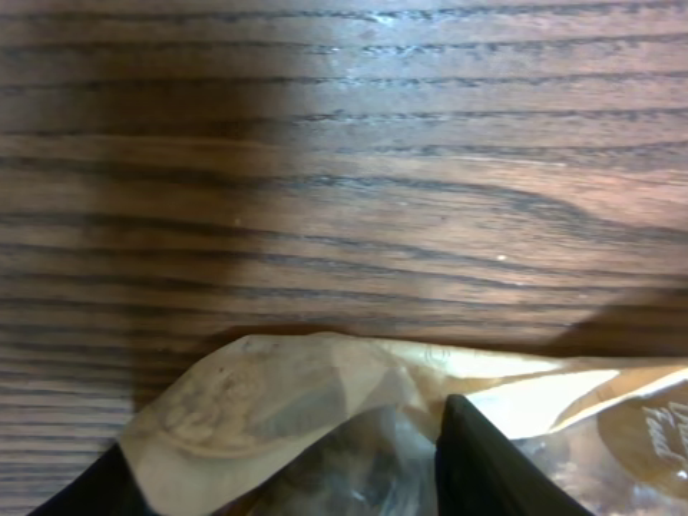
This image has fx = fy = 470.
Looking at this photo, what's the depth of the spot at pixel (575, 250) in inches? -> 4.2
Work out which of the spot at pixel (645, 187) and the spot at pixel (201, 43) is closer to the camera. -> spot at pixel (201, 43)
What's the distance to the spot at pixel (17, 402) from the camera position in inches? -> 3.6
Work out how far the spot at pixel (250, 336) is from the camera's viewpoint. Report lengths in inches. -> 3.8
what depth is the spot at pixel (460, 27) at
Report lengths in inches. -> 3.4
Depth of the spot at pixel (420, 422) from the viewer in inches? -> 3.7
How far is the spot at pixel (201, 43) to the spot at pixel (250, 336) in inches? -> 2.2
